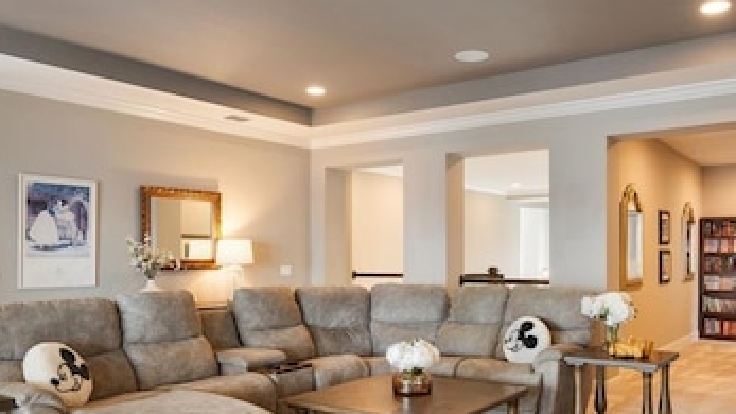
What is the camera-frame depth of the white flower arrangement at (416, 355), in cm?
386.7
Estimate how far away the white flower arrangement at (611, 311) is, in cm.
444.1
